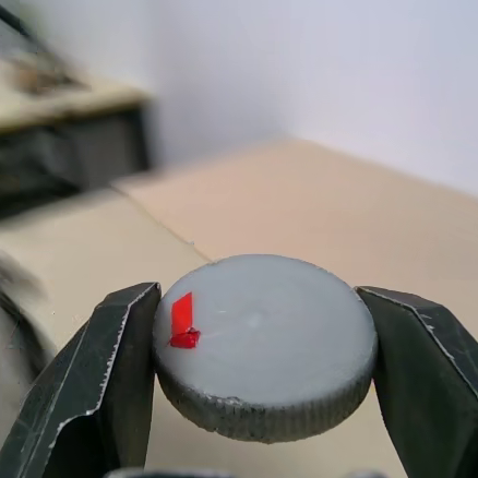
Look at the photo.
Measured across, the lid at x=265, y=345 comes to 4 cm.
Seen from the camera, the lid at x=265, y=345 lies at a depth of 8 cm.
